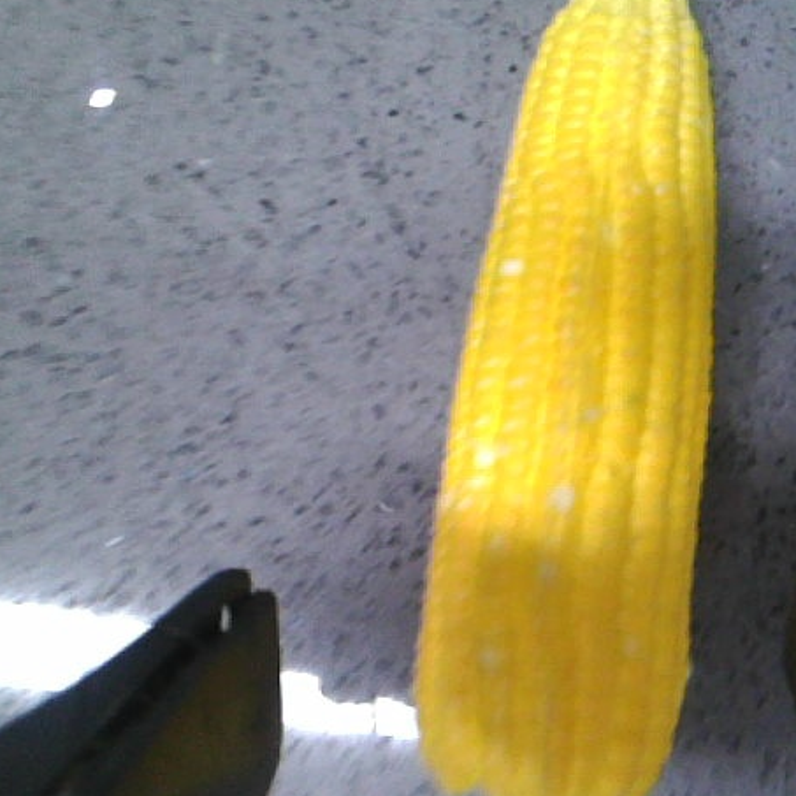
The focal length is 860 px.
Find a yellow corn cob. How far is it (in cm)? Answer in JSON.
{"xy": [556, 654], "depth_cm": 14.8}
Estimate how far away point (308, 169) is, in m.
0.206
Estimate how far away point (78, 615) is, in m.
0.190
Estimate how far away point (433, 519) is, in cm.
19.6
